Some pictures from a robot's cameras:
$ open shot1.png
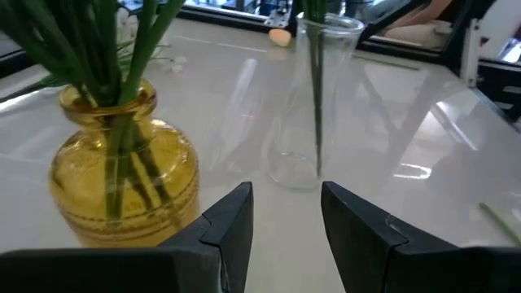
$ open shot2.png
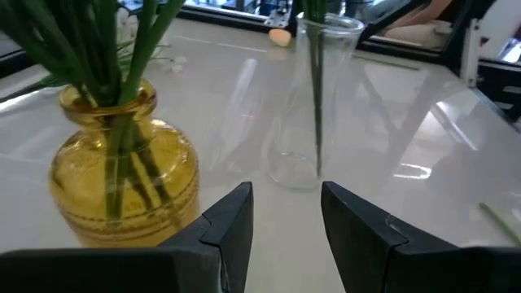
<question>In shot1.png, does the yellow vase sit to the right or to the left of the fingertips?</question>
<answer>left</answer>
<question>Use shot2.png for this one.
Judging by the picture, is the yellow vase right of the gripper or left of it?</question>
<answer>left</answer>
